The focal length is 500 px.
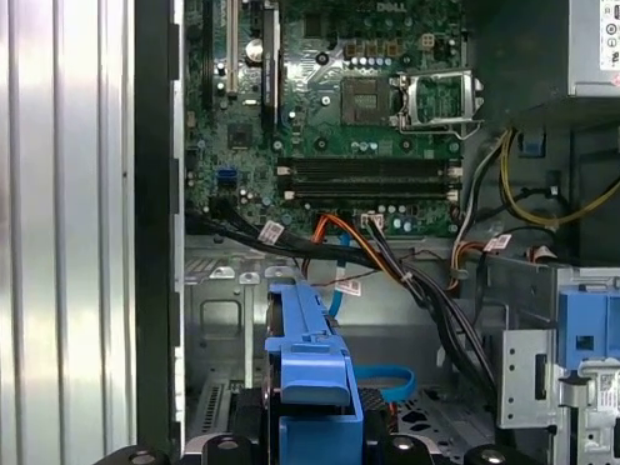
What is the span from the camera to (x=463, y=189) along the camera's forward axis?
1.495 feet

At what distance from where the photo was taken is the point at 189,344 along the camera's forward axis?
0.445 m

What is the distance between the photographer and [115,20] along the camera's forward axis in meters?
0.430

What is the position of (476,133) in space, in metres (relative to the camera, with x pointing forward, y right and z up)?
(0.458, 0.151, 0.090)

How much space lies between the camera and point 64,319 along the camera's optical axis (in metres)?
0.441

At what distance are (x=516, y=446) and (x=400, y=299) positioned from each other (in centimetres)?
15.9

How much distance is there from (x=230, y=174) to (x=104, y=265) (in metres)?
0.145

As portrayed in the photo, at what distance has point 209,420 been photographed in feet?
1.191

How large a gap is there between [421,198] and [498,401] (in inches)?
7.27

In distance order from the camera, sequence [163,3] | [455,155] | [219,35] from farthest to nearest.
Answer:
[455,155], [219,35], [163,3]

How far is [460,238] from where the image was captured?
442mm

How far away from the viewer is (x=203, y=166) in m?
0.424

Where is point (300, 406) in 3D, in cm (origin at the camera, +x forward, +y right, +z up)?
(12.7, -0.2, -4.4)

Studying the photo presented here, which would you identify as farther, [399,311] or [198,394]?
[399,311]

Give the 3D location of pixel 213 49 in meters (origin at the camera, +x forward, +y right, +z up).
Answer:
(0.418, -0.083, 0.158)

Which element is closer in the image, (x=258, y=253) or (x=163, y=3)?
(x=163, y=3)

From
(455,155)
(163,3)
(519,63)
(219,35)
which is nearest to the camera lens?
(163,3)

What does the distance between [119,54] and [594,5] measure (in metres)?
0.367

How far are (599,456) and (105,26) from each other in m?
0.501

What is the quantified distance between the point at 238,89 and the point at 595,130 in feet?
1.005

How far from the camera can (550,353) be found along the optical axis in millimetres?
312

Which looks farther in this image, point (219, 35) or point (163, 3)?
point (219, 35)

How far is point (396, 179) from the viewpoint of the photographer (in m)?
0.438
